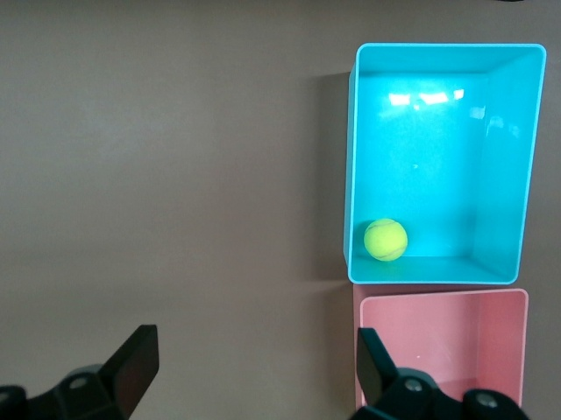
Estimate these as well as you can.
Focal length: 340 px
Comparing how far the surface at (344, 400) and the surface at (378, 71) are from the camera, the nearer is the surface at (378, 71).
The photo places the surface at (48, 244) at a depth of 0.542 meters.
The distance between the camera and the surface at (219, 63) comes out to 0.491 meters.
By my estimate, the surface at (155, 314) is 0.561 meters from the camera.
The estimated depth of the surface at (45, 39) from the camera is 0.496 meters.
